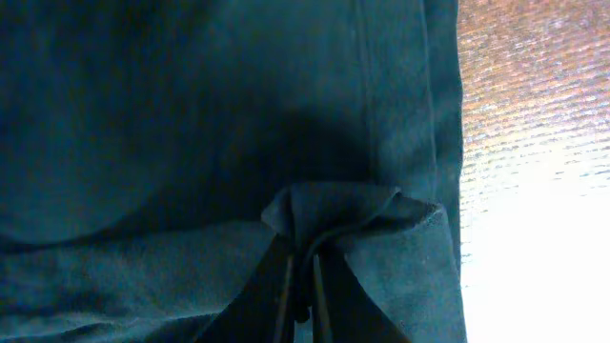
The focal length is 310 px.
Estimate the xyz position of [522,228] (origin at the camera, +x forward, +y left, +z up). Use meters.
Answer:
(0.116, -0.084, -0.022)

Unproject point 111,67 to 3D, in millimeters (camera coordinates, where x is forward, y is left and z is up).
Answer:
(141, 88, 47)

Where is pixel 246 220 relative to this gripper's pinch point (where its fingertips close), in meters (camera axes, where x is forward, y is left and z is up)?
(0.043, 0.025, 0.012)

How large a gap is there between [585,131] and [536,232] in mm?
39

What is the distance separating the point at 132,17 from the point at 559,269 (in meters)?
0.201

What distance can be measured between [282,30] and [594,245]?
141 millimetres

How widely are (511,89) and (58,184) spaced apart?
0.206 m

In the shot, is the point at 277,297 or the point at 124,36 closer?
the point at 277,297

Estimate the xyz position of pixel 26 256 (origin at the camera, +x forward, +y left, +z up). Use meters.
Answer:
(0.165, 0.148, -0.047)

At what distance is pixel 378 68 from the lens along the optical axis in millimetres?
115

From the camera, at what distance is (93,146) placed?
0.149m

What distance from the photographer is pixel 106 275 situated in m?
0.152

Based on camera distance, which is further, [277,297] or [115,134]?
[115,134]

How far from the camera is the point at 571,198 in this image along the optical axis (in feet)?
0.364

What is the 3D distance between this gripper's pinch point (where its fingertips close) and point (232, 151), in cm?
6.7

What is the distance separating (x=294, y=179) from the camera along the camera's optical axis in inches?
5.13

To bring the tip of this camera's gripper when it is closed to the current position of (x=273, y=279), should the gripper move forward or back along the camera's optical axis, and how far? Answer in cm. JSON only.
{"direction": "back", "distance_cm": 2.6}

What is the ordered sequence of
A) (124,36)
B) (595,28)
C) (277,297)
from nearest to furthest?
1. (277,297)
2. (595,28)
3. (124,36)

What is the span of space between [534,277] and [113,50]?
0.201 meters

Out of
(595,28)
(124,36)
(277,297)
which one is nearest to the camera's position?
(277,297)

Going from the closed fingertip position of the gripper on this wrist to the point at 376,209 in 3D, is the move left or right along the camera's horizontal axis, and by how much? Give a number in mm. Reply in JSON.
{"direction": "right", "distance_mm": 26}

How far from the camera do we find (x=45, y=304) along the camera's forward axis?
0.162 m

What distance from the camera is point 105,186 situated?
0.494 feet

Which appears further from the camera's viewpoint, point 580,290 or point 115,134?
point 115,134

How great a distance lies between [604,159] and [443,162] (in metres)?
0.052

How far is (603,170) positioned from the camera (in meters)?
0.107

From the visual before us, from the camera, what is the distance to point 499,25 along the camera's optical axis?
4.21 inches
